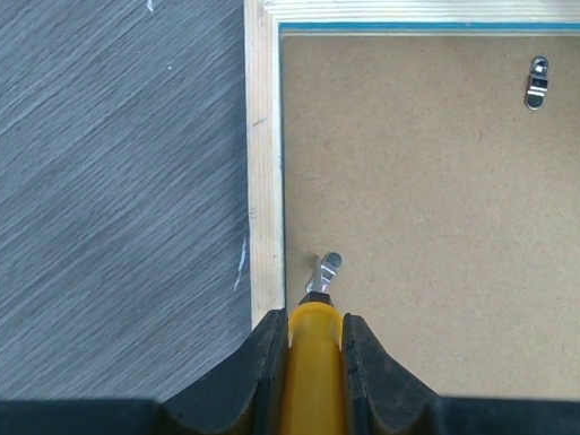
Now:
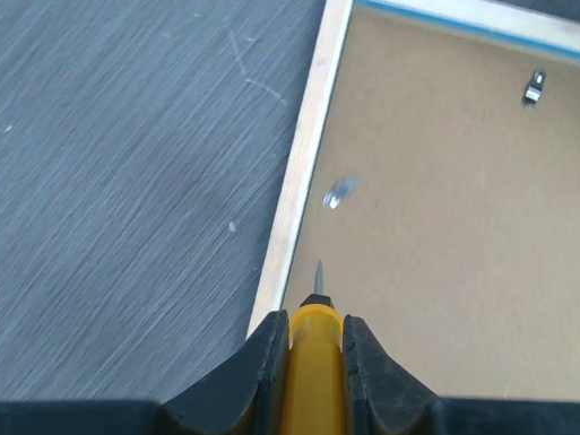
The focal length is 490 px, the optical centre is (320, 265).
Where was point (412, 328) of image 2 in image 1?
[354, 185]
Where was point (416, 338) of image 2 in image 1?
[358, 200]
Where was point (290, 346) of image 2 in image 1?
on the gripper
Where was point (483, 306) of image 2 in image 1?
[451, 177]
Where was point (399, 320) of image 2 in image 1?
[341, 171]
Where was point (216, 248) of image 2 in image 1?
[123, 28]
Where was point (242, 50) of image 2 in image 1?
out of view
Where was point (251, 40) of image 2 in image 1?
out of view
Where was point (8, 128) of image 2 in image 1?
out of view
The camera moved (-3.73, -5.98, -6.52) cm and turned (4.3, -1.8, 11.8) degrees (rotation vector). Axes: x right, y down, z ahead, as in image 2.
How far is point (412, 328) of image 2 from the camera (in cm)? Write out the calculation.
Same point in image 1: (354, 185)
Lens distortion: small
Corrected for the turn = (354, 185) rotated by (-4.3, 1.8, -11.8) degrees = (356, 215)
Shift in y = 215 − 328 = -113 px
Pixels from centre = 215 − 265 = -50 px
Depth = (focal length × move down − pixels from centre × move ahead) / shift = (490 × (-5.98) − (-50) × (-6.52)) / (-113) = (-2930.2 − 326) / (-113) = -3256.2 / (-113) = 28.8 cm
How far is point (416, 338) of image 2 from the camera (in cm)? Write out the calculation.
Same point in image 1: (358, 200)
Lens distortion: small
Corrected for the turn = (358, 200) rotated by (-4.3, 1.8, -11.8) degrees = (363, 229)
Shift in y = 229 − 338 = -109 px
Pixels from centre = 229 − 265 = -36 px
Depth = (focal length × move down − pixels from centre × move ahead) / shift = (490 × (-5.98) − (-36) × (-6.52)) / (-109) = (-2930.2 − 234.72) / (-109) = -3164.92 / (-109) = 29.0 cm
